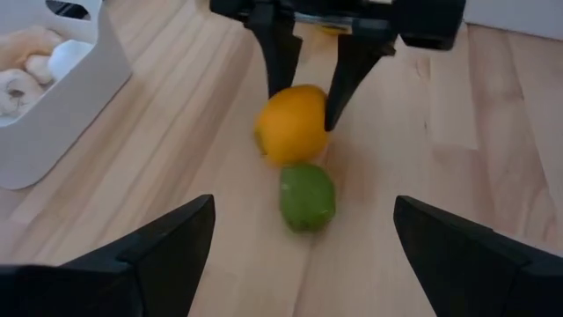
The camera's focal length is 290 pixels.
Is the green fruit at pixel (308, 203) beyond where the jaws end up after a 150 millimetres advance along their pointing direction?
no
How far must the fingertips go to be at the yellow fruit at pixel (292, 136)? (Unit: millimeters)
116
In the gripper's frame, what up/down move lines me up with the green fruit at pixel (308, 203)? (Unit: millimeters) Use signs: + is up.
-40
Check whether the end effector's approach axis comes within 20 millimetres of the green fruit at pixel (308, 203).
no
